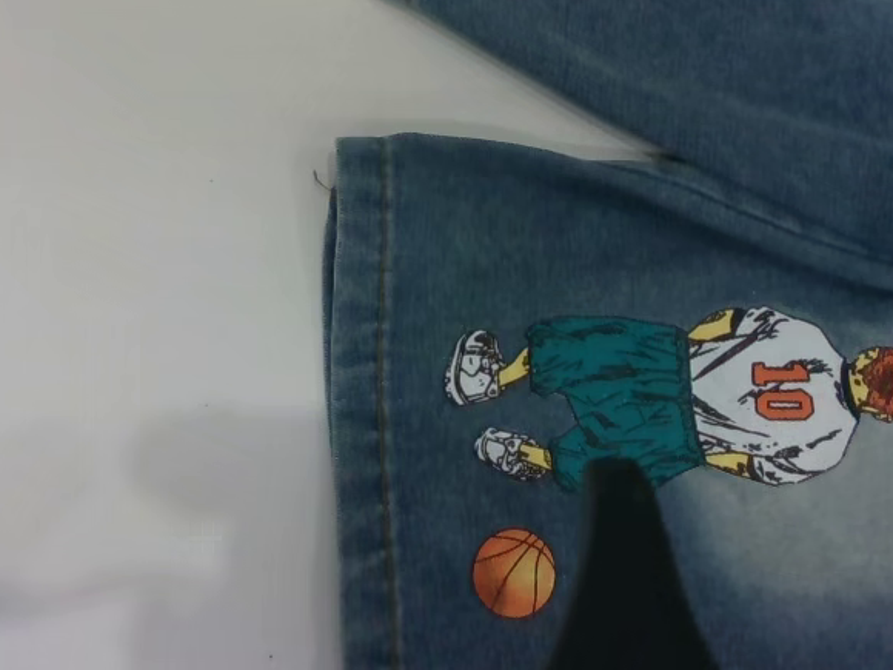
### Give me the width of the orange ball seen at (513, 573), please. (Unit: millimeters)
About 27 millimeters.

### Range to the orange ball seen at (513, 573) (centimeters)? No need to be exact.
Maybe 30 centimeters.

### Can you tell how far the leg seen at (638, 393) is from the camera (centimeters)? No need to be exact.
32 centimeters.

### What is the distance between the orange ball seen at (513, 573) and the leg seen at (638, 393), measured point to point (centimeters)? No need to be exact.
Just about 7 centimeters.

